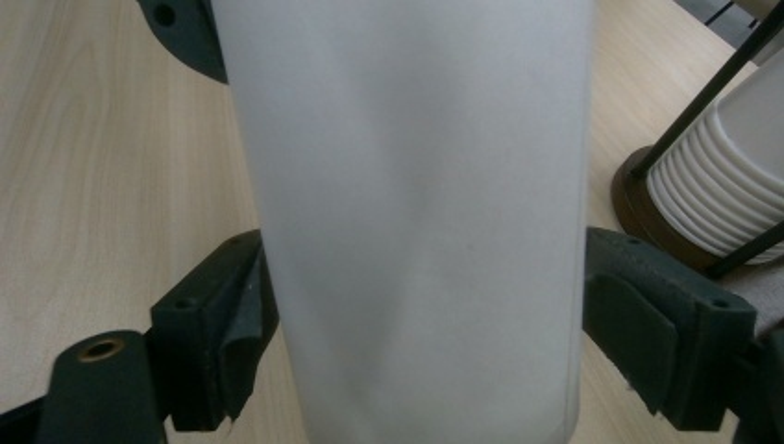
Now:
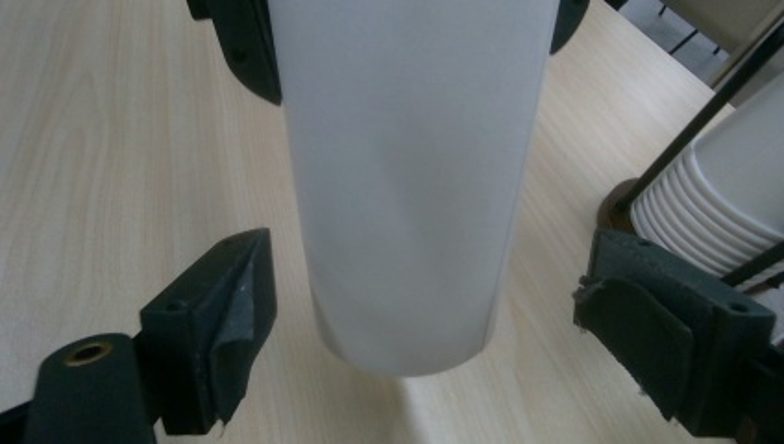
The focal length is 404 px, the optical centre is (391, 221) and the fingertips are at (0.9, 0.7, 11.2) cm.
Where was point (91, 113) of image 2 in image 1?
[91, 81]
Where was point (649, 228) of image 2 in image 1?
[667, 195]
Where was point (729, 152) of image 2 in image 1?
[753, 111]
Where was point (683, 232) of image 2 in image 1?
[703, 197]
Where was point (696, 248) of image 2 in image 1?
[716, 215]
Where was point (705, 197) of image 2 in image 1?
[728, 158]
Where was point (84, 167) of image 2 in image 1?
[82, 133]
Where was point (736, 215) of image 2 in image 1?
[762, 176]
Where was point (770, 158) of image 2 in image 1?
out of view
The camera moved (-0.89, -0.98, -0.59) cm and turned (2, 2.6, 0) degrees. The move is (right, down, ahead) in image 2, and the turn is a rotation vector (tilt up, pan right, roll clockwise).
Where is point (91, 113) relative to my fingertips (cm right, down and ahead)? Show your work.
In image 1: (91, 81)
Lens distortion: small
Corrected for the turn = (91, 81) rotated by (-2, -2.6, 0) degrees = (65, 92)
Shift in x = 65 − 91 = -26 px
Pixels from centre = 65 − 391 = -326 px
Depth = (focal length × move right − pixels from centre × move ahead) / shift = (404 × (-0.89) − (-326) × (-0.59)) / (-26) = (-359.56 − 192.34) / (-26) = -551.9 / (-26) = 21.2 cm
Right of the camera ≈ -15.9 cm
Down from the camera ≈ -5.7 cm
From the fingertips = (right, down, depth) − fingertips = (-15.9, -5.7, 21.2) − (0.9, 0.7, 11.2) = (-16.8, -6.4, 10.0) cm
Would the fingertips close on that exact spot? no
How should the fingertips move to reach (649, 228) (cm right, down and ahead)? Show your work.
In image 1: (667, 195)
Lens distortion: small
Corrected for the turn = (667, 195) rotated by (-2, -2.6, 0) degrees = (640, 210)
Shift in y = 210 − 228 = -18 px
Pixels from centre = 210 − 221 = -11 px
Depth = (focal length × move down − pixels from centre × move ahead) / shift = (404 × (-0.98) − (-11) × (-0.59)) / (-18) = (-395.92 − 6.49) / (-18) = -402.41 / (-18) = 22.4 cm
Right of the camera ≈ 14.5 cm
Down from the camera ≈ 0.4 cm
From the fingertips = (right, down, depth) − fingertips = (14.5, 0.4, 22.4) − (0.9, 0.7, 11.2) = (13.6, -0.3, 11.2) cm
Would the fingertips close on that exact spot? no
